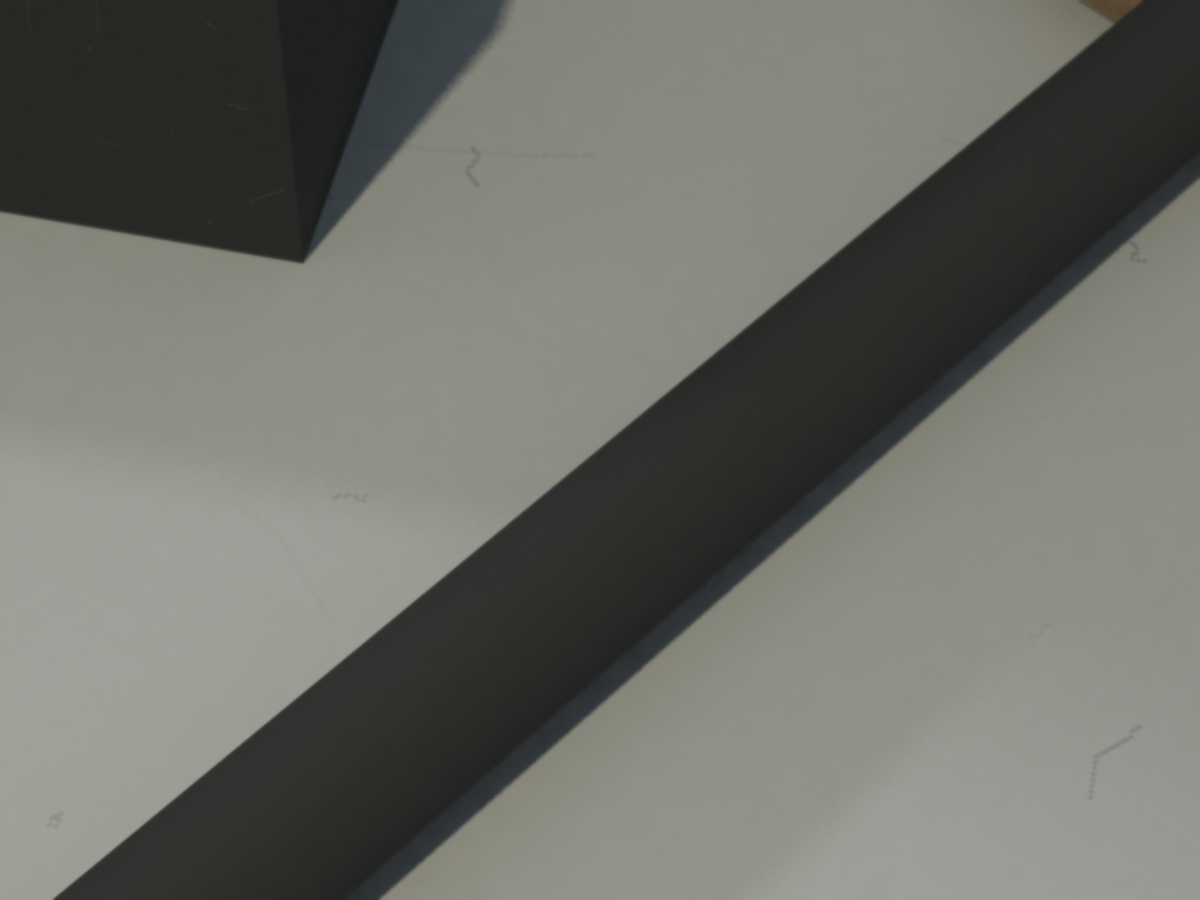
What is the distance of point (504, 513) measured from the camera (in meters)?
0.451

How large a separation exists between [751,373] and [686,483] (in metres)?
0.022

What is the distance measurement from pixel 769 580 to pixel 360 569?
6.1 centimetres

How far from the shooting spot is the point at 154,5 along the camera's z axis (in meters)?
0.441

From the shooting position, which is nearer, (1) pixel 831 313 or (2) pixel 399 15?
(1) pixel 831 313

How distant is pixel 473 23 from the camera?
1.687 ft

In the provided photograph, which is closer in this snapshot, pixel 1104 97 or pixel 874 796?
pixel 874 796

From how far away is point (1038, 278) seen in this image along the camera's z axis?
1.515 ft

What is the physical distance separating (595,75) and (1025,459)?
0.342ft

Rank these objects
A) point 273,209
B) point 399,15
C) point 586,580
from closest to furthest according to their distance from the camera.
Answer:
point 586,580 < point 273,209 < point 399,15

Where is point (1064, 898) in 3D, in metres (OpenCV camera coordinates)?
(0.064, 0.062, 0.413)

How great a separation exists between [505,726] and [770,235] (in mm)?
113

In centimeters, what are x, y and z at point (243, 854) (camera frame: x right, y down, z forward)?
(-4.6, 5.2, 38.7)

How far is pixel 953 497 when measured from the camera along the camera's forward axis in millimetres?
454

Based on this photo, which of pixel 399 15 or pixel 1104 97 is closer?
pixel 1104 97

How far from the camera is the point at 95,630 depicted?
0.438m

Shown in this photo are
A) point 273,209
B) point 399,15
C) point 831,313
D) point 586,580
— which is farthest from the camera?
point 399,15

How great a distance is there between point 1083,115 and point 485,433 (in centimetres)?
10.6

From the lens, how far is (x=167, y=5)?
440 mm

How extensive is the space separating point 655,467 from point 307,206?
0.086m

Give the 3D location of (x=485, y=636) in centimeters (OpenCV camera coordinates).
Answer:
(-1.6, 2.5, 40.8)

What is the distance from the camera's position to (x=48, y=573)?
44.4 centimetres

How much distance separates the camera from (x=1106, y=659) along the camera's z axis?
437mm
